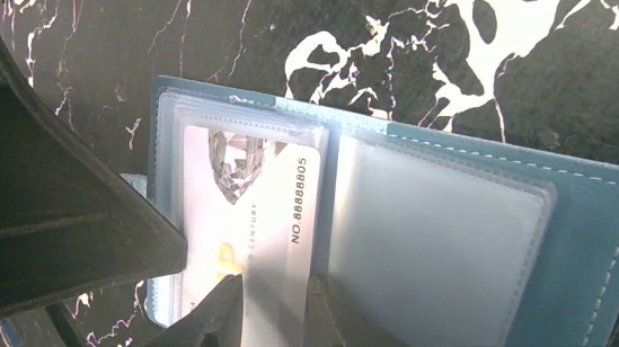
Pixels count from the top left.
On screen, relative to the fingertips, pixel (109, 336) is lower.
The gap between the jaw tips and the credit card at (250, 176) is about 1.3 inches.
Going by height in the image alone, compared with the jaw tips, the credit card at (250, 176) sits higher.
